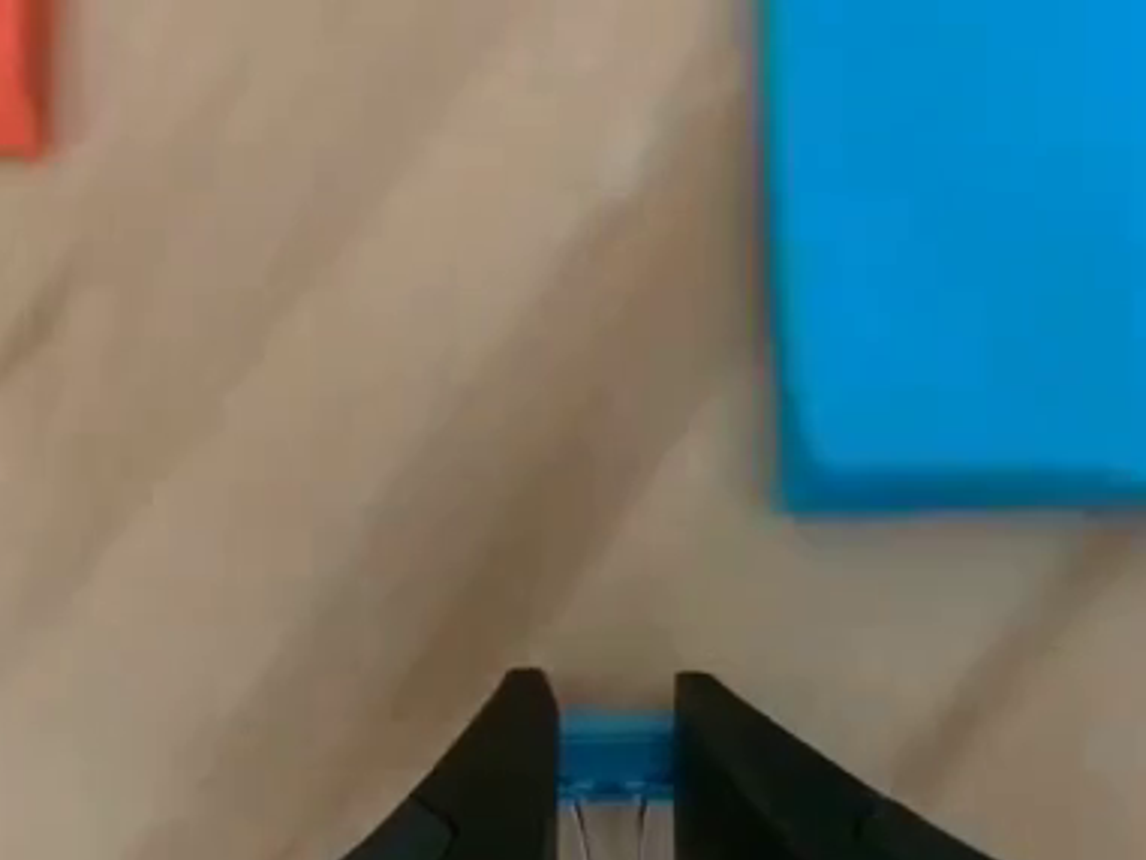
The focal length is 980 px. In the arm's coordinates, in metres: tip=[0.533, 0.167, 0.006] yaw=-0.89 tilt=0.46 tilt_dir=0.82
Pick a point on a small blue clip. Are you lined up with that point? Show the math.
Small blue clip: pixel (597, 741)
Spot straight below the gripper: (603, 711)
Error right in the picture ≈ 0.000 m
Error up in the picture ≈ -0.004 m
Picture right, in the arm's axes = (cos(yaw), sin(yaw)) = (cos(-0.89), sin(-0.89)) = (0.629, -0.777)
Picture up, in the arm's axes = (-sin(yaw), cos(yaw)) = (0.777, 0.629)
Move = error right × picture right + error up × picture up = 0.000 × (0.629, -0.777) + (-0.004) × (0.777, 0.629) = (-0.003, -0.003) m
New position = tip + move = (0.533, 0.167) + (-0.003, -0.003) = (0.530, 0.164) m
Length of the move = √((-0.003)² + (-0.003)²) = 0.004 m
Lined up (within 0.02 m)? 0.004 < 0.02, so yes
